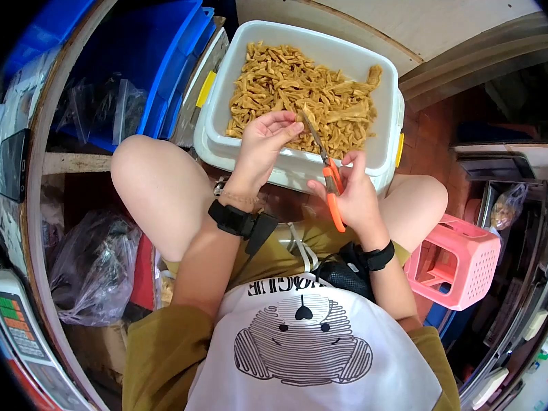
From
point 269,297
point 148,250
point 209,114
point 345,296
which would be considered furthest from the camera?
point 148,250

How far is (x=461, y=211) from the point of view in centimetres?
91.1

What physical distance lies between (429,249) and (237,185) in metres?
1.141

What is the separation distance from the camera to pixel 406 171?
0.863 metres

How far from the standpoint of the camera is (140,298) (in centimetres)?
55.5

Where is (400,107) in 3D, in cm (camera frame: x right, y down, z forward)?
(37.3, -30.4, 49.9)

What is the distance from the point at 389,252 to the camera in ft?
0.965

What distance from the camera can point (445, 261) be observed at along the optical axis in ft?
2.819

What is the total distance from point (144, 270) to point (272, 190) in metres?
0.552

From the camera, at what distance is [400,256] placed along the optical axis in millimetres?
374

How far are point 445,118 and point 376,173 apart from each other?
3.121ft

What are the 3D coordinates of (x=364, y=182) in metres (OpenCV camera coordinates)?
(0.137, -0.035, 0.295)

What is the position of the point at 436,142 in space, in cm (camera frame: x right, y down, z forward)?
(85.9, -35.3, 84.3)

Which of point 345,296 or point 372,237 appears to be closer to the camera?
point 345,296

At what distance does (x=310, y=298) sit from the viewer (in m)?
0.277

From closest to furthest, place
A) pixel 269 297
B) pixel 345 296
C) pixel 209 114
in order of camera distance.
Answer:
1. pixel 345 296
2. pixel 269 297
3. pixel 209 114

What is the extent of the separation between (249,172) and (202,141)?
28.6 centimetres

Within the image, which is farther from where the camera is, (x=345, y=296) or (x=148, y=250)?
(x=148, y=250)

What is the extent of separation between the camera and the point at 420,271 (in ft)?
3.037

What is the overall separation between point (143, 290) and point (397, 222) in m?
0.744

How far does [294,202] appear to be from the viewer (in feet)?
2.690

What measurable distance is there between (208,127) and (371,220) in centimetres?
33.2
